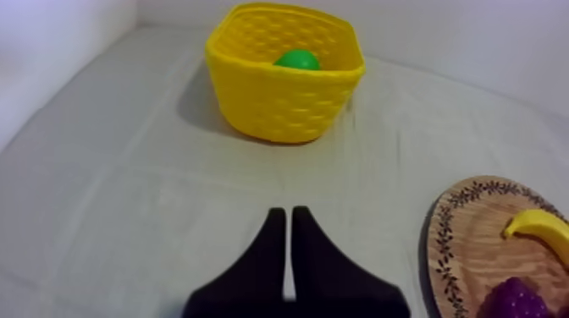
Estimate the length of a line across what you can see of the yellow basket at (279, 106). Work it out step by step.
Real size ≈ 17.9 cm
Edge pixels: (206, 58), (355, 88)
Size in pixels = √((355 − 206)² + (88 − 58)²) = 152 px
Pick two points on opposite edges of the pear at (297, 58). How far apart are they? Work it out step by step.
Real size ≈ 5.8 cm
Edge pixels: (280, 57), (318, 61)
Size in pixels = √((318 − 280)² + (61 − 57)²) = 38 px
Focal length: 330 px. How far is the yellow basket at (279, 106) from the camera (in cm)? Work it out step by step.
Distance = focal length × real size ÷ size in pixels = 330 × 17.9 ÷ 152 = 38.9 cm
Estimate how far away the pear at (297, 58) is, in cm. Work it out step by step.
Distance = focal length × real size ÷ size in pixels = 330 × 5.8 ÷ 38 = 50.4 cm
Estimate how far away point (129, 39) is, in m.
0.64
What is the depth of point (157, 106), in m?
0.47
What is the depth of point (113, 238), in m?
0.30
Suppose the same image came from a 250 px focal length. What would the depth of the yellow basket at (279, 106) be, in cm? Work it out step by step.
Distance = focal length × real size ÷ size in pixels = 250 × 17.9 ÷ 152 = 29.4 cm
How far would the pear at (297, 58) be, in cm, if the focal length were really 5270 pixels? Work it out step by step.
Distance = focal length × real size ÷ size in pixels = 5270 × 5.8 ÷ 38 = 804.4 cm
